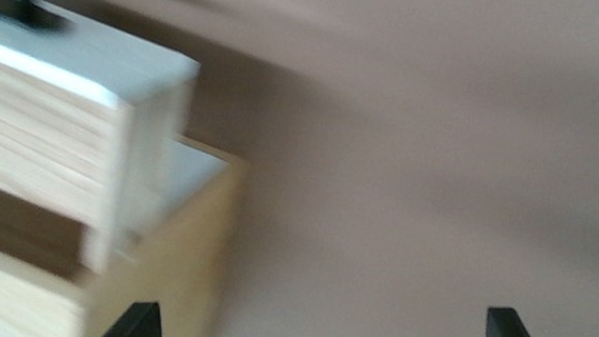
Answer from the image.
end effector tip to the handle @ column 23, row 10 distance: 25 cm.
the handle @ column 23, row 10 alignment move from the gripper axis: 17 cm left, 10 cm up.
